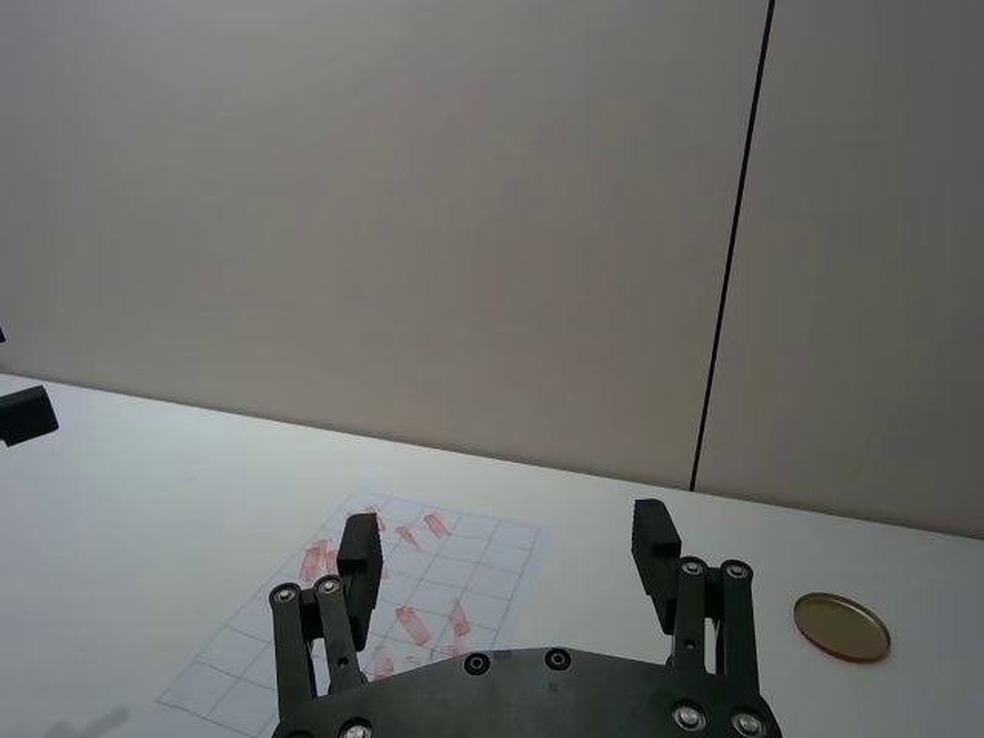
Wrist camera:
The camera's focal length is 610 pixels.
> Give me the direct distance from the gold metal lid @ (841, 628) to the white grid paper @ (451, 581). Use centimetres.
Around 31.0 cm
